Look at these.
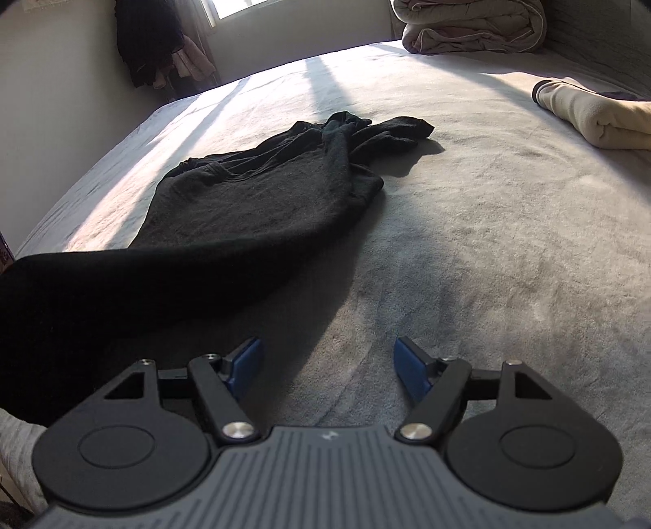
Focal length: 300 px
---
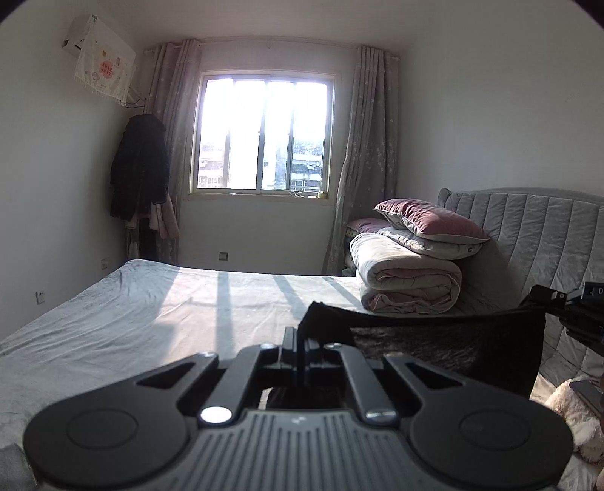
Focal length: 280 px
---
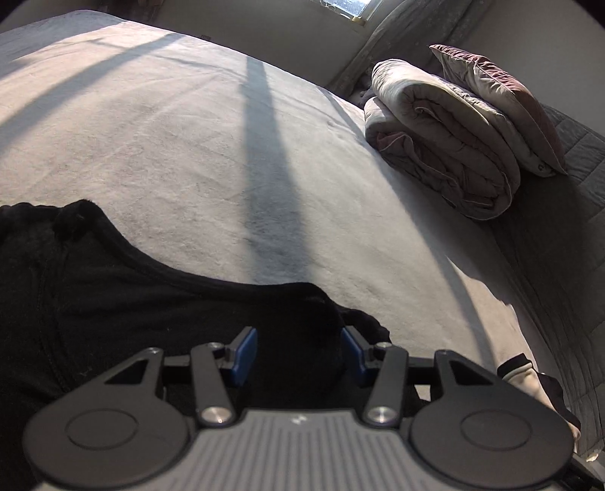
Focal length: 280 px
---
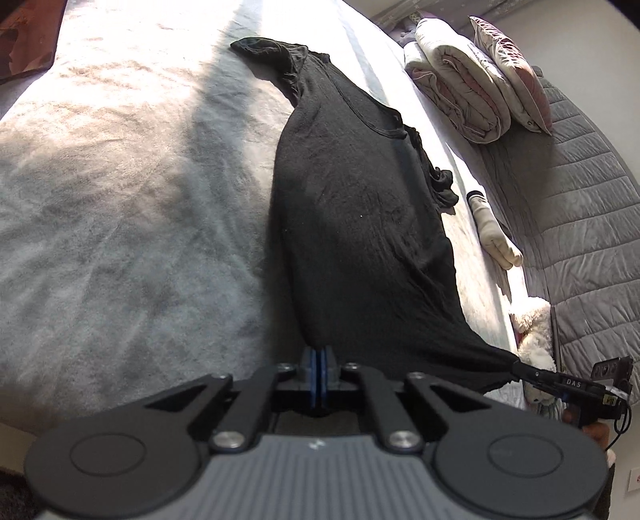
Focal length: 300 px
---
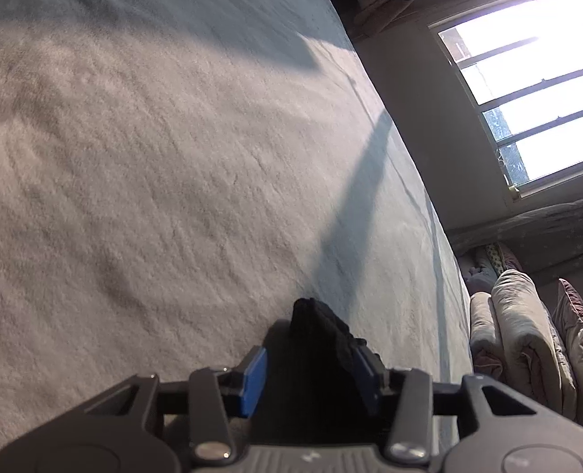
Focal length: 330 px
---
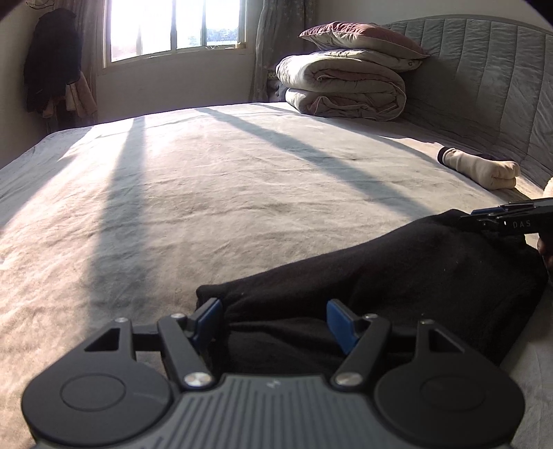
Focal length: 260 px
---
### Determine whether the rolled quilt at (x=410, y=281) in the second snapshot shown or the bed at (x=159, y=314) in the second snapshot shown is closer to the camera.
The bed

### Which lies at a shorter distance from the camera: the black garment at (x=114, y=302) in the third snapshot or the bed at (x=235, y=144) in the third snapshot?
The black garment

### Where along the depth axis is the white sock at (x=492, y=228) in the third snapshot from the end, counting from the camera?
63.3 cm

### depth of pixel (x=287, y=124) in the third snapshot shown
49.1 cm

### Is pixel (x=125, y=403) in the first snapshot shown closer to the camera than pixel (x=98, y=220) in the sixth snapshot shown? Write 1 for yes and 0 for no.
1

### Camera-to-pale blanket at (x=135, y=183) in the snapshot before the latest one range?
14.0 cm

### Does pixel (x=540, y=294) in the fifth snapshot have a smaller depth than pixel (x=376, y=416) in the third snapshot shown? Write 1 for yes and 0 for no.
0

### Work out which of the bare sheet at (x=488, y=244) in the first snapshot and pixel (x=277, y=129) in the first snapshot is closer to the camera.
The bare sheet at (x=488, y=244) in the first snapshot

